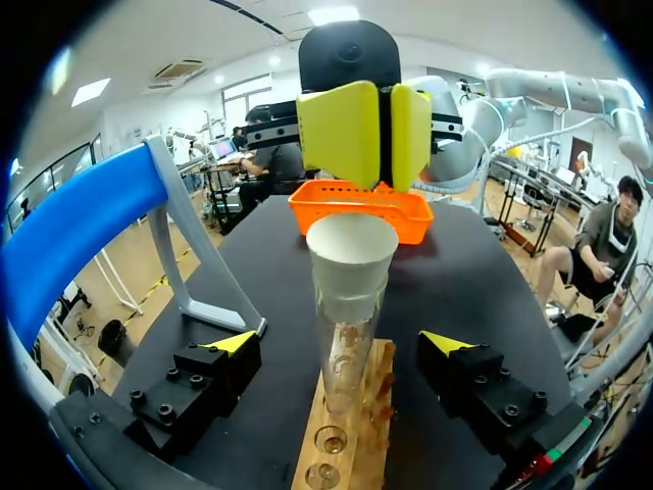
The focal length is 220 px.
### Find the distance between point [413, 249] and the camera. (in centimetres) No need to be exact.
42 cm or so.

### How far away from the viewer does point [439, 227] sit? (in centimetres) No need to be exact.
It's roughly 50 cm from the lens.

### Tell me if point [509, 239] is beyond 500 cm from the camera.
No.

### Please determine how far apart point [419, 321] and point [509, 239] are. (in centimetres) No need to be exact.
Roughly 241 cm in a straight line.

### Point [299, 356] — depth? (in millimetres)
246 mm or so.

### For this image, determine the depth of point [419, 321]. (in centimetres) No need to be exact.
About 28 cm.

